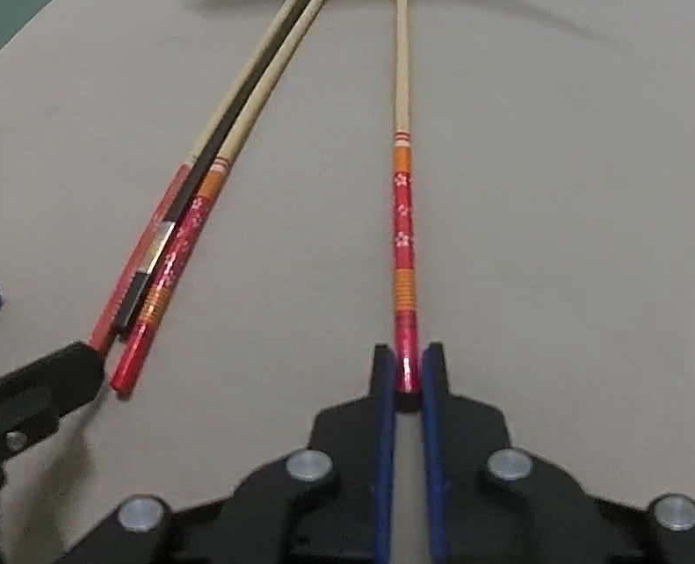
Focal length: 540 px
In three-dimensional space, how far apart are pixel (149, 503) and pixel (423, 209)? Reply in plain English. ~117 mm
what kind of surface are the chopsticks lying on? plain beige-grey tabletop
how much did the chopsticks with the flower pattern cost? Can't tell the price from a photo.
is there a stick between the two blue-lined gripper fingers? yes, there is
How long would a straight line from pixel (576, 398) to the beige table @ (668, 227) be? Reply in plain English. I get 62 mm.
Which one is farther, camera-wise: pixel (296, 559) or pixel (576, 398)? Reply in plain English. Pixel (576, 398).
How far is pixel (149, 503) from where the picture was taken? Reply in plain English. I'd say 72 mm.
